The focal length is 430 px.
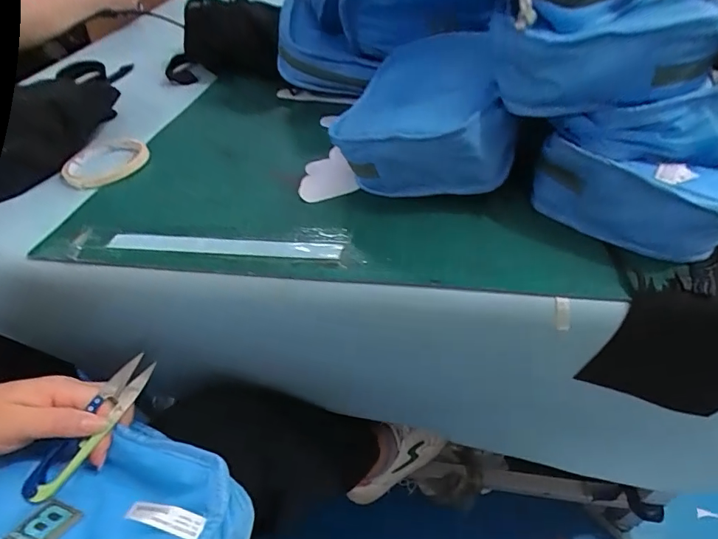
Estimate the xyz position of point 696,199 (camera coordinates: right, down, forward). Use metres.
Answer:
(0.245, -0.050, 0.293)

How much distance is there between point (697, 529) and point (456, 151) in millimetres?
968

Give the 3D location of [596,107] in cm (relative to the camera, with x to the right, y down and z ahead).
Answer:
(19.4, -13.2, 33.6)

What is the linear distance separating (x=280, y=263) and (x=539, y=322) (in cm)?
22.0

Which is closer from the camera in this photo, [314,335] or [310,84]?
[314,335]

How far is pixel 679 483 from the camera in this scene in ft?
1.52

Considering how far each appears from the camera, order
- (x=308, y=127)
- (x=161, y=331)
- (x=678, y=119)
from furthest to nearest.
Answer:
(x=308, y=127) > (x=161, y=331) > (x=678, y=119)

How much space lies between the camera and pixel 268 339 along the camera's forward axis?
457 mm

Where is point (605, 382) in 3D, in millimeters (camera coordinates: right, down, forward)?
(222, 101, 371)

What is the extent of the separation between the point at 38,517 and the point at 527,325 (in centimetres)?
38.4

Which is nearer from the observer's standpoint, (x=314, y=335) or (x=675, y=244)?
(x=675, y=244)

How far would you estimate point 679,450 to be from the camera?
1.407 ft

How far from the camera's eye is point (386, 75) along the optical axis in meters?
0.52

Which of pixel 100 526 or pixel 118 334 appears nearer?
pixel 100 526

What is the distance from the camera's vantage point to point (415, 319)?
371 mm

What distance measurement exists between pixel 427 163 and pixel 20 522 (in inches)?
16.03

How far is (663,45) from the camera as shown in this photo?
0.949 feet

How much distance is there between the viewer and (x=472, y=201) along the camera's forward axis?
399 mm

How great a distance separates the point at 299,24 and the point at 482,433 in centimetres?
56.7

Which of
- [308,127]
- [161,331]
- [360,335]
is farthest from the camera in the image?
[308,127]

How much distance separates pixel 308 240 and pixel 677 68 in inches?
12.48

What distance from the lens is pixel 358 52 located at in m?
0.51

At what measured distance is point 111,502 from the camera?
33.3 cm
